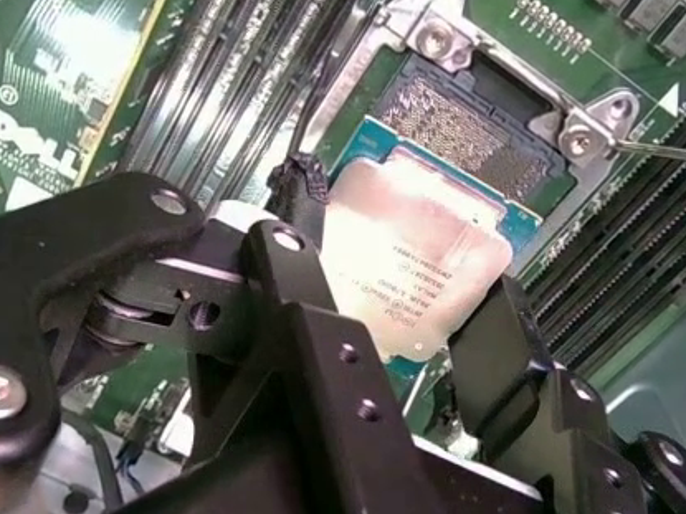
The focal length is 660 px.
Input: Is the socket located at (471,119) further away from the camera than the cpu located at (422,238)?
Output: yes
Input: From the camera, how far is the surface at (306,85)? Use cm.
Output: ~17.4 centimeters
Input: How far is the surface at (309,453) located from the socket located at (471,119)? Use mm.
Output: ~122 millimeters
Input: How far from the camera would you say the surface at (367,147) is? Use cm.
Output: ~14.9 centimeters
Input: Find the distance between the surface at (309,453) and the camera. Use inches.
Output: ~2.9 inches
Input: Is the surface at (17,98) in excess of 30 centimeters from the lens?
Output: no
